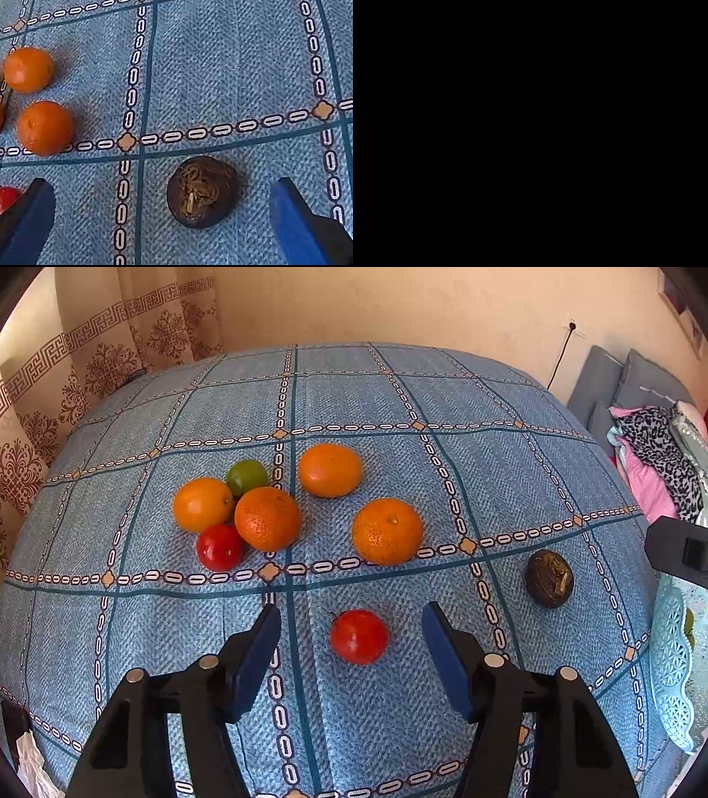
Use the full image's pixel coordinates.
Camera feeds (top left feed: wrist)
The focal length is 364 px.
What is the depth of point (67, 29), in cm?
30.9
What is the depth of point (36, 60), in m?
0.268
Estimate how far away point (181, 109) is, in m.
0.236
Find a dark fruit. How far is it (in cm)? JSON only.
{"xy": [202, 192], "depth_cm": 18.2}
